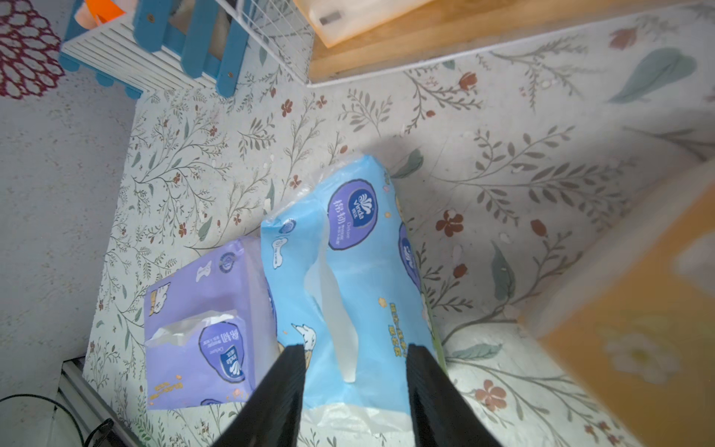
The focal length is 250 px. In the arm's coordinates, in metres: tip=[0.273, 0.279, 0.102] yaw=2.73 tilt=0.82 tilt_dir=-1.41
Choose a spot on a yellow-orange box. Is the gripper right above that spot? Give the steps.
Yellow-orange box: at (639, 328)
Going straight down, the gripper lands at: (395, 338)
Gap right in the image ≈ 0.088 m
Gap up in the image ≈ 0.014 m
Image right, in the arm's axes = (cos(yaw), sin(yaw)) = (cos(2.73), sin(2.73)) = (-0.916, 0.400)
Image up, in the arm's axes = (-sin(yaw), cos(yaw)) = (-0.400, -0.916)
Move = gap right × image right + gap up × image up = 0.088 × (-0.916, 0.400) + 0.014 × (-0.400, -0.916) = (-0.086, 0.022) m
Target = tip + move = (0.273, 0.279) + (-0.086, 0.022) = (0.187, 0.301) m
Distance to move = √((-0.086)² + 0.022²) = 0.089 m
Lined up (within 0.02 m)? 0.089 ≥ 0.02, so no
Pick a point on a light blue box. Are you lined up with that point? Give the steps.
Light blue box: at (348, 271)
Going straight down, the gripper lands at: (395, 338)
Gap right in the image ≈ -0.028 m
Gap up in the image ≈ 0.032 m
Image right, in the arm's axes = (cos(yaw), sin(yaw)) = (cos(2.73), sin(2.73)) = (-0.916, 0.400)
Image up, in the arm's axes = (-sin(yaw), cos(yaw)) = (-0.400, -0.916)
Move = gap right × image right + gap up × image up = -0.028 × (-0.916, 0.400) + 0.032 × (-0.400, -0.916) = (0.013, -0.041) m
Target = tip + move = (0.273, 0.279) + (0.013, -0.041) = (0.286, 0.238) m
Distance to move = √(0.013² + (-0.041)²) = 0.043 m
Lined up (within 0.02 m)? 0.043 ≥ 0.02, so no
